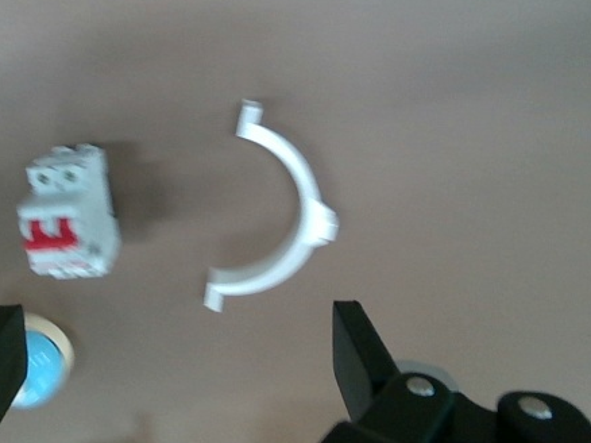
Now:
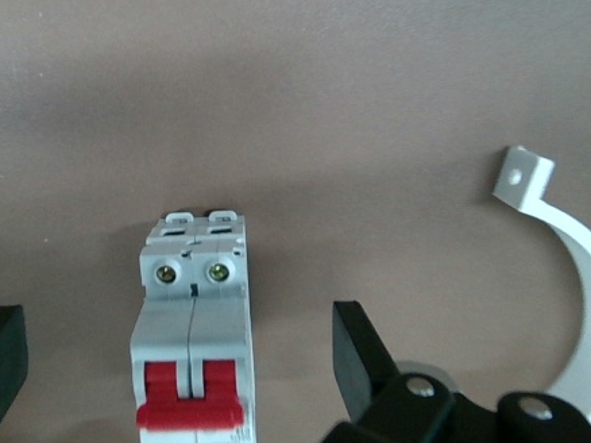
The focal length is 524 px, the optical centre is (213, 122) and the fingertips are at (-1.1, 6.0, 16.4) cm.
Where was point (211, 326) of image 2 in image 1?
[63, 201]
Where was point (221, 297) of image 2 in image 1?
[72, 189]
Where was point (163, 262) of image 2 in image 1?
[41, 172]
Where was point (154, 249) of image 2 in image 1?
[38, 166]
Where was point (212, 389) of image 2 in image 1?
[63, 231]
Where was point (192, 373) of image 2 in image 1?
[53, 225]
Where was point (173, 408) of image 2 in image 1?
[44, 241]
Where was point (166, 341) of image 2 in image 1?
[36, 206]
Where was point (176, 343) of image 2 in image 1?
[40, 208]
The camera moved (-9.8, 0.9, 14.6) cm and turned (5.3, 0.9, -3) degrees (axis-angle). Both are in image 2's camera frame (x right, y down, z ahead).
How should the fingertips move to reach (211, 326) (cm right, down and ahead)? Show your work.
Same point in image 1: (63, 201)
Lens distortion: small
Without the rotation = (63, 201) rotated by (-5.3, -0.9, 3) degrees = (46, 243)
Parallax in x = 46 - 211 = -165 px
Pixels from centre = 46 - 213 = -167 px
Depth = (focal length × move right - pixels from centre × move ahead) / parallax = (524 × (-9.8) - (-167) × 14.6) / (-165) = (-5135.2 - (-2438.2)) / (-165) = -2697 / (-165) = 16.3 cm
Right of the camera = (x - centre x) × depth / focal length = (211 - 213) × 16.3 / 524 = -0.1 cm
Down from the camera = (y - centre y) × depth / focal length = (326 - 122) × 16.3 / 524 = 6.3 cm
From the fingertips = (right, down, depth) - fingertips = (-0.1, 6.3, 16.3) - (-1.1, 6.0, 16.4) = (1.0, 0.3, -0.1) cm
Would closing now pinch that exact spot? yes
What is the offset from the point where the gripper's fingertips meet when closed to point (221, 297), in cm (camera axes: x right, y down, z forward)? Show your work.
Same point in image 1: (72, 189)
Lens distortion: small
Without the rotation = (72, 189) rotated by (-5.3, -0.9, 3) degrees = (56, 231)
Parallax in x = 56 - 221 = -165 px
Pixels from centre = 56 - 213 = -157 px
Depth = (focal length × move right - pixels from centre × move ahead) / parallax = (524 × (-9.8) - (-157) × 14.6) / (-165) = (-5135.2 - (-2292.2)) / (-165) = -2843 / (-165) = 17.2 cm
Right of the camera = (x - centre x) × depth / focal length = (221 - 213) × 17.2 / 524 = 0.3 cm
Down from the camera = (y - centre y) × depth / focal length = (297 - 122) × 17.2 / 524 = 5.7 cm
From the fingertips = (right, down, depth) - fingertips = (0.3, 5.7, 17.2) - (-1.1, 6.0, 16.4) = (1.4, -0.3, 0.8) cm
Would closing now pinch that exact spot? maybe
